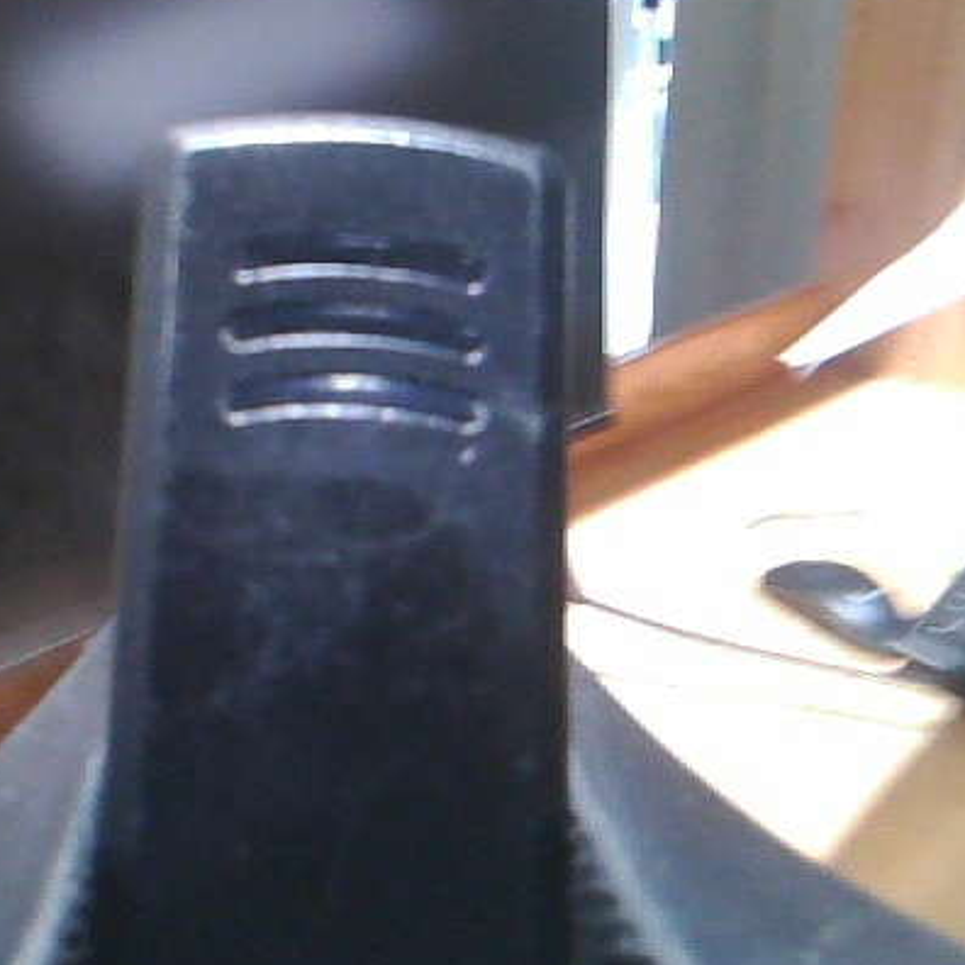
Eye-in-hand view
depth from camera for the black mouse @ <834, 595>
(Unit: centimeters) The camera is 77.2 cm from the black mouse @ <834, 595>.
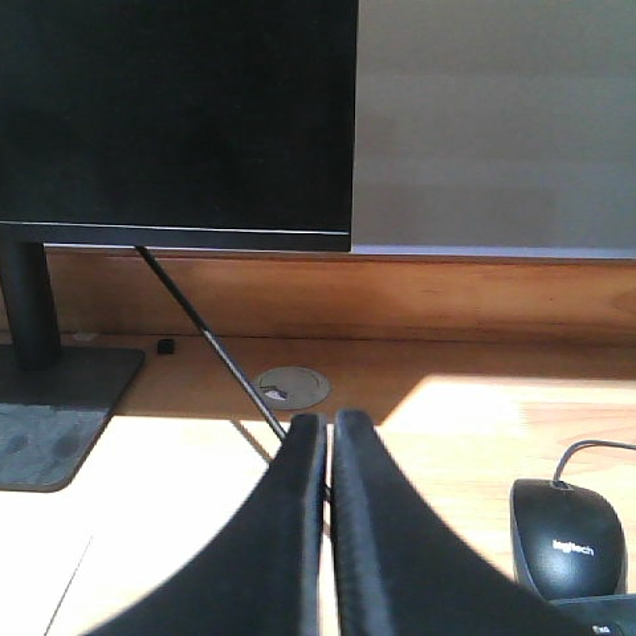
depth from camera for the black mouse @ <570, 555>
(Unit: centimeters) The camera is 35.8 cm from the black mouse @ <570, 555>.
